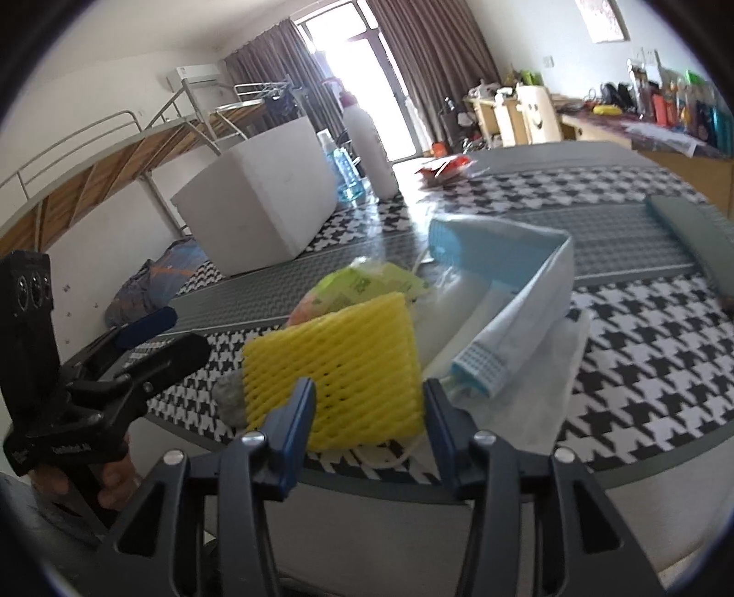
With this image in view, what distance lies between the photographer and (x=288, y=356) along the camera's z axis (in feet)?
0.434

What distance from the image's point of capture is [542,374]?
0.384ft

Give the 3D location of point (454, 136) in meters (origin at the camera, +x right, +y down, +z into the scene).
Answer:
(0.973, -1.969, 2.593)

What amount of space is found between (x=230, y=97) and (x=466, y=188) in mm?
4394

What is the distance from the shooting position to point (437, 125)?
2.826 meters

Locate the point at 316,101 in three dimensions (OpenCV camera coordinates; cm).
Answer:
(-65.6, -271.7, 282.4)

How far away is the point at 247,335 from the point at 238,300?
0.091m

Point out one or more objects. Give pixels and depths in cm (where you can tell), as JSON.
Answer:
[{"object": "green snack packet", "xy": [367, 285], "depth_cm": 15.3}, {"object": "blue tissue pack", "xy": [505, 276], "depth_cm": 15.4}, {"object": "yellow foam net sleeve", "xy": [340, 368]}]

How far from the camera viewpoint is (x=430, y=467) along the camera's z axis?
110 millimetres

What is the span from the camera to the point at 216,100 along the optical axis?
8.446ft

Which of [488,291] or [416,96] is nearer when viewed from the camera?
[488,291]

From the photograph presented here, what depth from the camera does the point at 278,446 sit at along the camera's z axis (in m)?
0.075

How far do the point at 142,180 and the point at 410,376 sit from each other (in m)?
2.993

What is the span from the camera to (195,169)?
7.917 ft

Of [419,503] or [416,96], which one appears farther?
[416,96]

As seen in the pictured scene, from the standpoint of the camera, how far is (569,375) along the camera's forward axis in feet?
0.350

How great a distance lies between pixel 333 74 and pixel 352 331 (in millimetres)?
4083

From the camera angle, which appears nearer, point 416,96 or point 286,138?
point 286,138
